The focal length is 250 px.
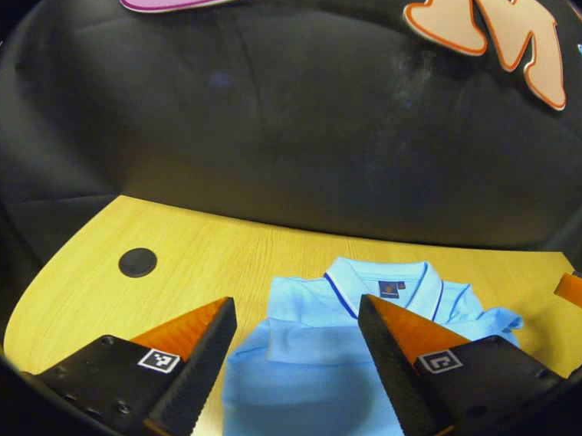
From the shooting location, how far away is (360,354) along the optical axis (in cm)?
18.3

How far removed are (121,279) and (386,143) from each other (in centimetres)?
34.0

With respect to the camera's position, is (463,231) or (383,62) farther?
(463,231)

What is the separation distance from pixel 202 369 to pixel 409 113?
0.30 meters

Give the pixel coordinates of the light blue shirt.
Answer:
[317, 374]

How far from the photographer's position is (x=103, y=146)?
0.28 metres

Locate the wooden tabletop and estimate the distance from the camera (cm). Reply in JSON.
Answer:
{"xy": [178, 267], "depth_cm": 24.7}

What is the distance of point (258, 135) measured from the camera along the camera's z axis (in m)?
0.26

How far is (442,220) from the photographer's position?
0.30 metres

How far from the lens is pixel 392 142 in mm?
244

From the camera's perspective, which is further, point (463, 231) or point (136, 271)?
point (463, 231)

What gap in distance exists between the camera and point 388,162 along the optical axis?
260mm

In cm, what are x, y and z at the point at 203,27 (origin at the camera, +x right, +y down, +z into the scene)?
(-10.2, -23.7, 18.0)

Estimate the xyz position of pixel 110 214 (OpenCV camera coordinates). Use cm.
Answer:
(-27.2, -0.2, 29.5)

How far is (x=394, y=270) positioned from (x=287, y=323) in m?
0.16

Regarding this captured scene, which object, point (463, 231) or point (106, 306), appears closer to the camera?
point (106, 306)

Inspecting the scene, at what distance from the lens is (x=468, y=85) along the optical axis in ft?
0.61

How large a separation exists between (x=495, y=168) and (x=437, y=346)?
11.85 inches

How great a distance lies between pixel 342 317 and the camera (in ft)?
0.70
